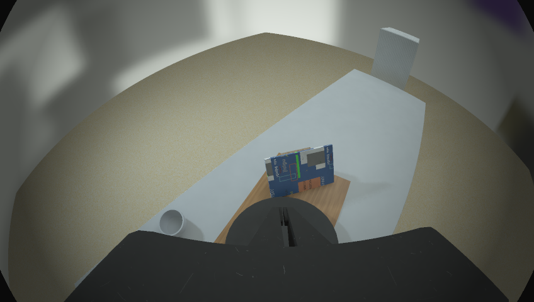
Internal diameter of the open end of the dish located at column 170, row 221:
0.067 m
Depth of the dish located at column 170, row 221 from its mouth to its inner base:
0.029 m
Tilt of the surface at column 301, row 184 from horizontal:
58 degrees
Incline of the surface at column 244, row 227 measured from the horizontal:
20 degrees
